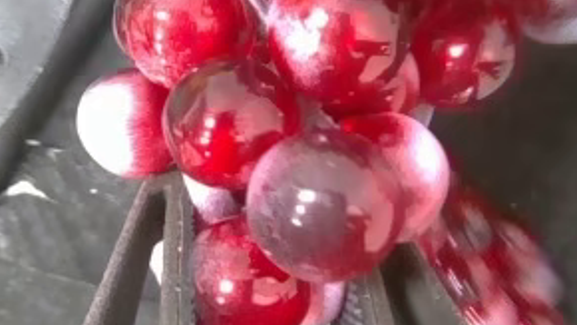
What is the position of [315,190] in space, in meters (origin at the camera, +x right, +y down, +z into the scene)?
(0.003, 0.003, 0.080)

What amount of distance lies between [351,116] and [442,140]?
0.13 m

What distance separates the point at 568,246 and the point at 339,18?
16.4 centimetres

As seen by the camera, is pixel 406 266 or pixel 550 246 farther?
pixel 550 246

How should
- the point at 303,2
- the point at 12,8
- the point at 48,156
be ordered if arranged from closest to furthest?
the point at 303,2 → the point at 12,8 → the point at 48,156

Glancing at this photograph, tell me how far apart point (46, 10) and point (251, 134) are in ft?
0.48

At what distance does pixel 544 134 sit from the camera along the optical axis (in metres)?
0.22

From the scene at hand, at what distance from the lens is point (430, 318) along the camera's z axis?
0.09 m

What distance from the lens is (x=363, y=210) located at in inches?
3.16

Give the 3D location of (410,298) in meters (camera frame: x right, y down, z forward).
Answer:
(0.017, 0.020, 0.094)

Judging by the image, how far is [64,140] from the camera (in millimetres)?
251

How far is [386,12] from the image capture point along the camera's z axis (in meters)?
0.10

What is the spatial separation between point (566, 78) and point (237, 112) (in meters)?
0.15

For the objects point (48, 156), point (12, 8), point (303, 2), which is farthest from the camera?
point (48, 156)

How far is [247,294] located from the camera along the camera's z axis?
3.80 inches

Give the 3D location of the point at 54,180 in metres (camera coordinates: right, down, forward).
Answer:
(-0.095, 0.007, 0.255)

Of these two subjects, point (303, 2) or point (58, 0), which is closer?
point (303, 2)

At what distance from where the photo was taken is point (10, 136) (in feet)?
0.78

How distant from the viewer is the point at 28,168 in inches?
10.06

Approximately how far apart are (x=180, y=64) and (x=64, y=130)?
0.16 meters

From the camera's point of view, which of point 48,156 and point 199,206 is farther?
point 48,156

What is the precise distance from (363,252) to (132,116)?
48mm

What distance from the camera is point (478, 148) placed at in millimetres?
223
